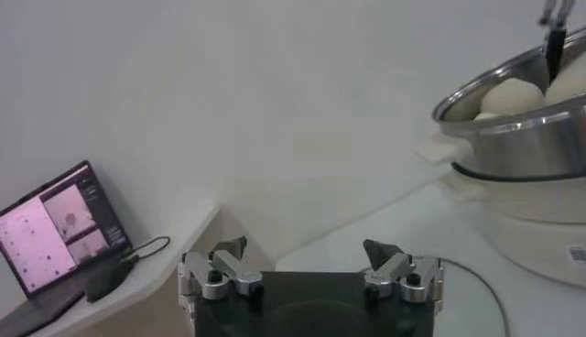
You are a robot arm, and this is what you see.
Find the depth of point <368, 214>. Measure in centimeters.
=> It's 74.2 cm away.
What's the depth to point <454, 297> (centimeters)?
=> Roughly 40.9 cm.
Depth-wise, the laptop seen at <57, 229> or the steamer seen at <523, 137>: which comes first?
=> The steamer is nearer the lens.
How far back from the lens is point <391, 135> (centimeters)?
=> Close to 69.7 cm.
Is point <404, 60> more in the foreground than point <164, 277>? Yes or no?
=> No.
